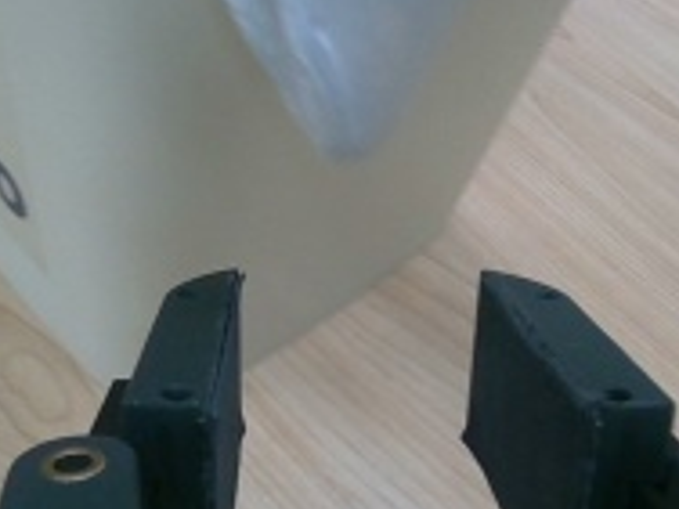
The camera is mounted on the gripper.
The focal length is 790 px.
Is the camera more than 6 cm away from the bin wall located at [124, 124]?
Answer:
yes
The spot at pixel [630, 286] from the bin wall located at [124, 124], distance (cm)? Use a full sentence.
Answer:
The straight-line distance between the spot at pixel [630, 286] and the bin wall located at [124, 124] is 20.3 cm.
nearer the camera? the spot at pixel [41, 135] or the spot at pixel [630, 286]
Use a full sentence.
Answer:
Of the spot at pixel [41, 135] and the spot at pixel [630, 286], the lower depth value goes to the spot at pixel [41, 135].
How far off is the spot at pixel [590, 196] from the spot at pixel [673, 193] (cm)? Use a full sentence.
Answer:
Going straight from the spot at pixel [673, 193] to the spot at pixel [590, 196] covers 3.7 cm.
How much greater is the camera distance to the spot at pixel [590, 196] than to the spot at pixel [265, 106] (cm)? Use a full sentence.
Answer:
Compared with the spot at pixel [265, 106], the spot at pixel [590, 196] is farther from the lens by 15.7 cm.
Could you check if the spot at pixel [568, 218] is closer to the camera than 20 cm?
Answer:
no
